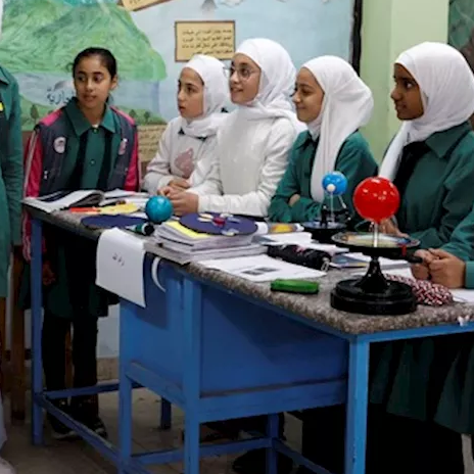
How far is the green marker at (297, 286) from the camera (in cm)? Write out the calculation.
Edge pixels: (269, 286), (319, 286)
Actual size across the line of sight ≈ 10.8 cm
Size in pixels = 319 - 269 = 50 px
Focal length ≈ 1210 px
Distance from the camera = focal length × actual size / size in pixels = 1210 × 10.8 / 50 = 261.4 cm
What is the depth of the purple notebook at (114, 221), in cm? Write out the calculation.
Edge pixels: (80, 221), (146, 222)
Actual size across the line of sight ≈ 19.5 cm
Size in pixels = √((146 - 80)² + (222 - 221)²) = 66 px
Distance from the camera = focal length × actual size / size in pixels = 1210 × 19.5 / 66 = 357.5 cm
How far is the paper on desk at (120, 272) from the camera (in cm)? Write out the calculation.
Edge pixels: (122, 229), (120, 298)
Actual size across the line of sight ≈ 18.8 cm
Size in pixels = √((122 - 120)² + (298 - 229)²) = 69 px
Distance from the camera = focal length × actual size / size in pixels = 1210 × 18.8 / 69 = 329.7 cm
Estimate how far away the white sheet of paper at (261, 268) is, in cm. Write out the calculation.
Edge pixels: (198, 261), (324, 274)
Actual size across the line of sight ≈ 29.8 cm
Size in pixels = √((324 - 198)² + (274 - 261)²) = 127 px
Distance from the camera = focal length × actual size / size in pixels = 1210 × 29.8 / 127 = 283.9 cm
